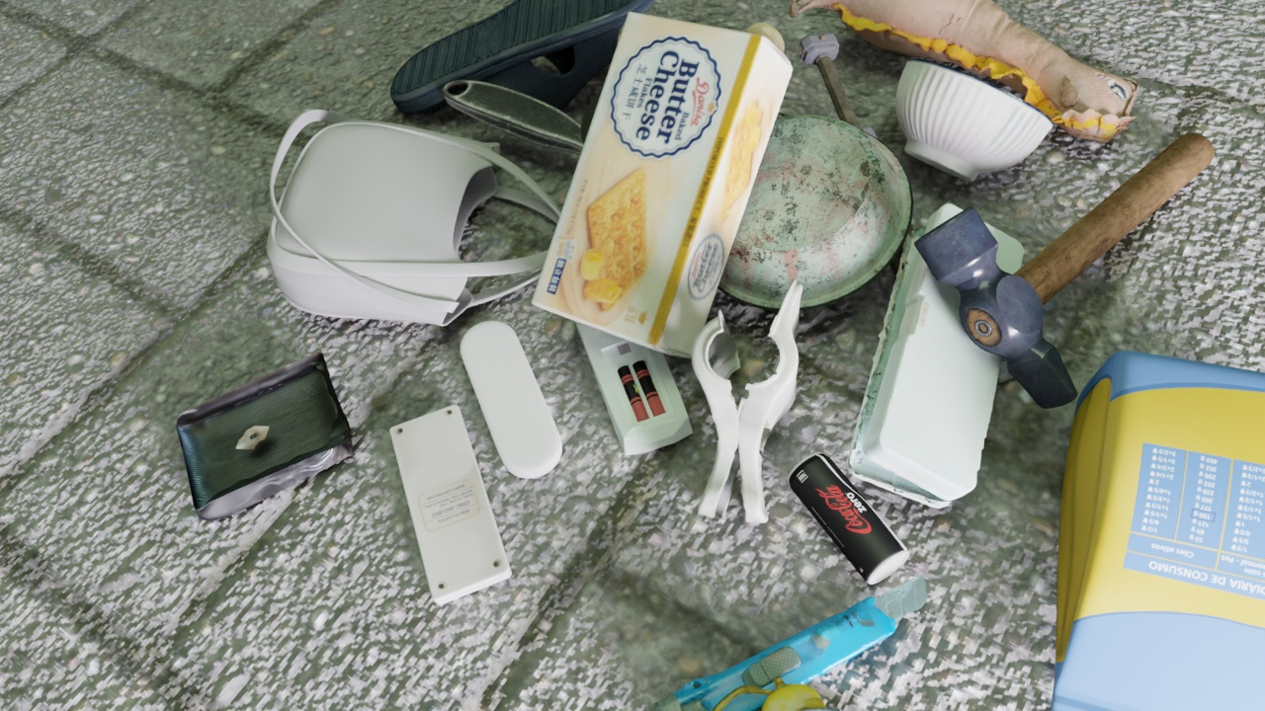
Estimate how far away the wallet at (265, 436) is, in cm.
63.7
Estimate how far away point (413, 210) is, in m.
0.67
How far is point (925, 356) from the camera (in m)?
0.54
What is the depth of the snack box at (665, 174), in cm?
60.4
